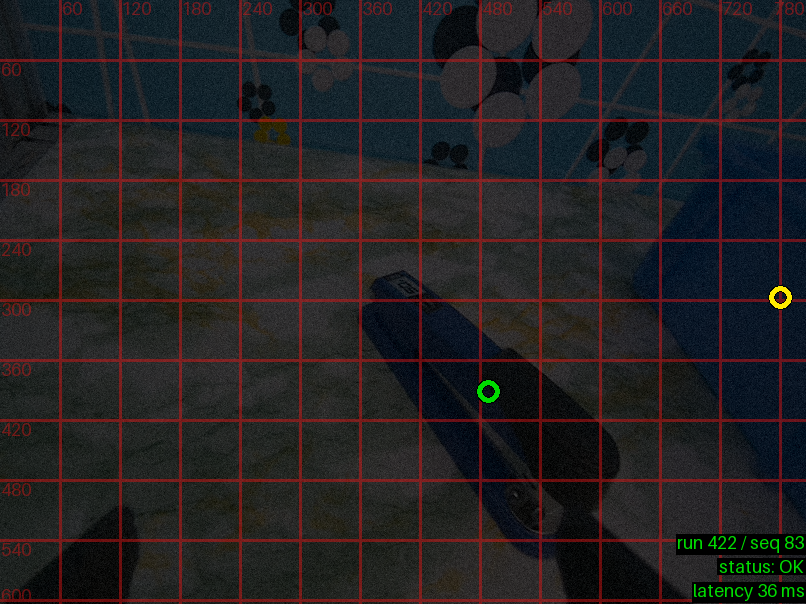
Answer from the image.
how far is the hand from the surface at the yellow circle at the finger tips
about 0.294 m
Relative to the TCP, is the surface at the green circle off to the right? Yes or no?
yes
